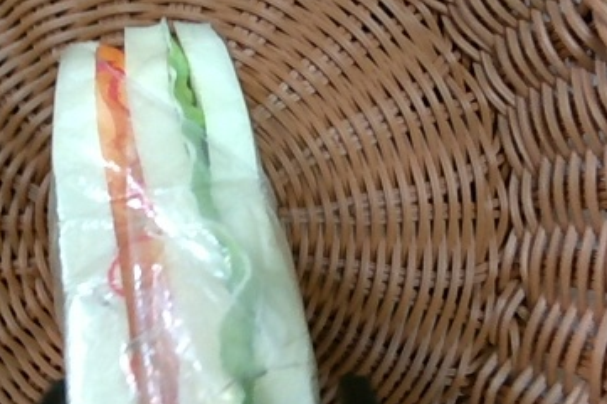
Give me the in-plane correction for aiming the gripper at the sandwich.
=> 0.4 centimetres to the left, 3.2 centimetres up
